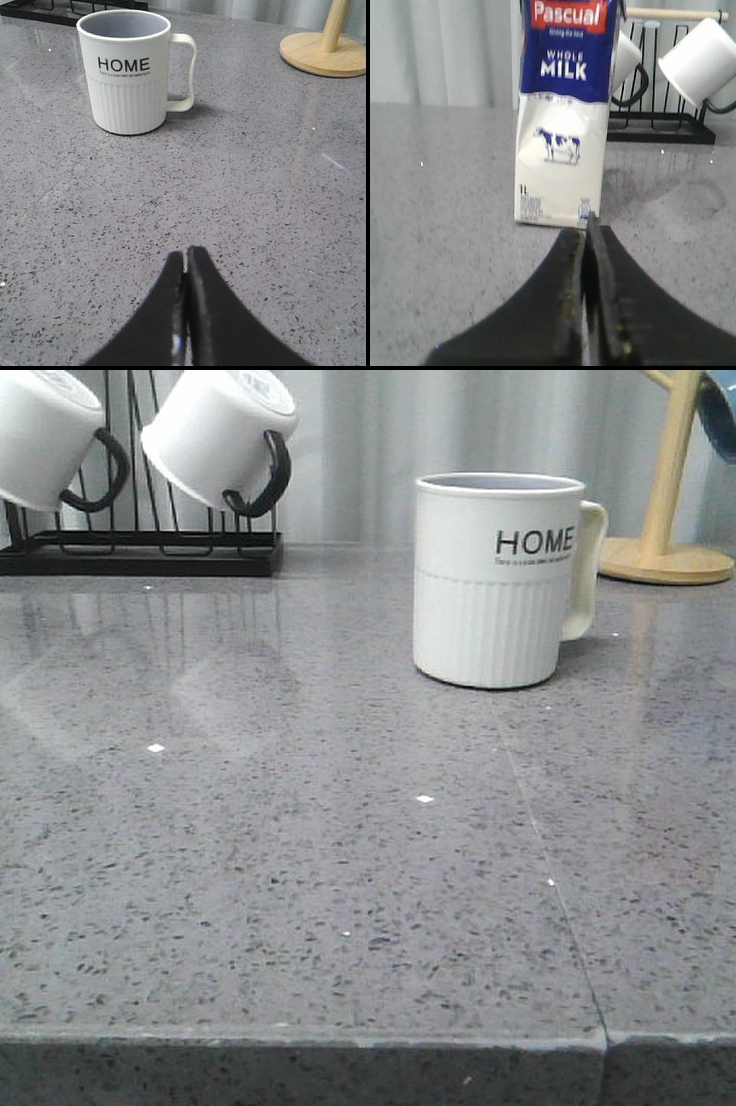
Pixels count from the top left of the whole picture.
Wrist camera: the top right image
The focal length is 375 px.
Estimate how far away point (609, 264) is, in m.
0.087
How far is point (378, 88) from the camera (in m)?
0.691
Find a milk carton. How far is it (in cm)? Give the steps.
Location: (562, 122)
Opposite edges: (518, 110), (609, 115)
Size in pixels = √((609 - 518)² + (115 - 110)²) = 91 px
Real size ≈ 7.2 cm
Depth = focal length × real size / size in pixels = 375 × 7.2 / 91 = 29.7 cm
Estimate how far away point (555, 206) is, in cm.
31.9
